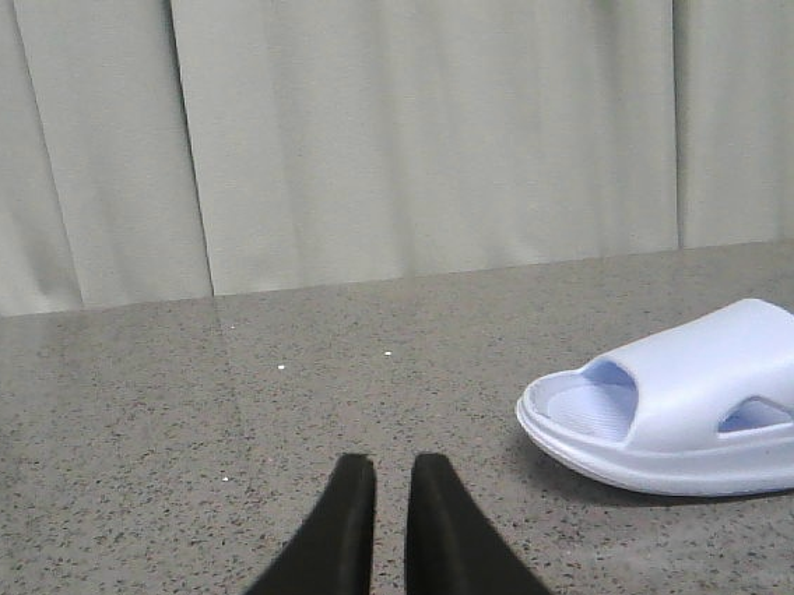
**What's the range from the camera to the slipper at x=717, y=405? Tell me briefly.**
Around 27.7cm.

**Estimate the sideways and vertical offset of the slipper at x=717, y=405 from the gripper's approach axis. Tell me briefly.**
Go 13.2cm right and 6.2cm down.

